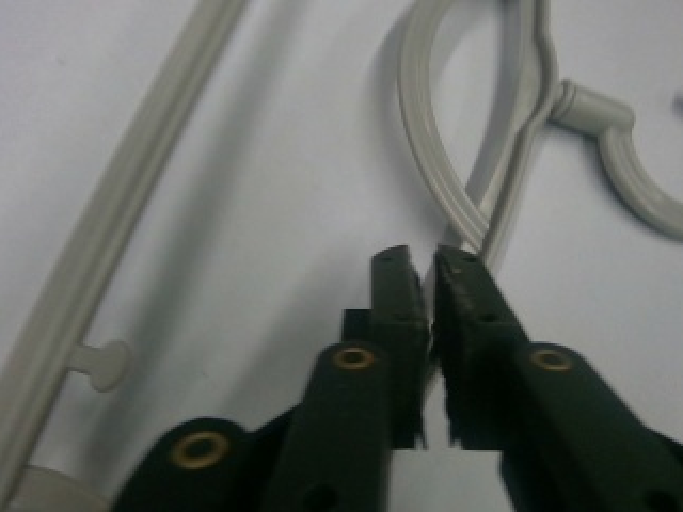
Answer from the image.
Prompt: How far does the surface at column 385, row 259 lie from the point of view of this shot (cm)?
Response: That's 10.1 cm.

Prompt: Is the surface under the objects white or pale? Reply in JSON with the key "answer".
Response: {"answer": "yes"}

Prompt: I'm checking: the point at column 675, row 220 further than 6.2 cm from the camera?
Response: Yes.

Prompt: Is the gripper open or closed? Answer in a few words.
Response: Closed, or very nearly

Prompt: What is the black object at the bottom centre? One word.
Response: gripper

